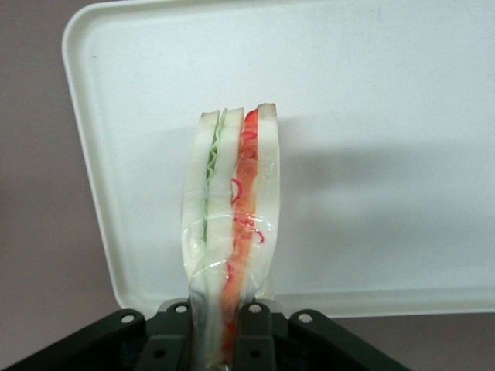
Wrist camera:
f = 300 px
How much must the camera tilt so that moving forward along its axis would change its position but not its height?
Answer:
75 degrees.
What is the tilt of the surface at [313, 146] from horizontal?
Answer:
1 degree.
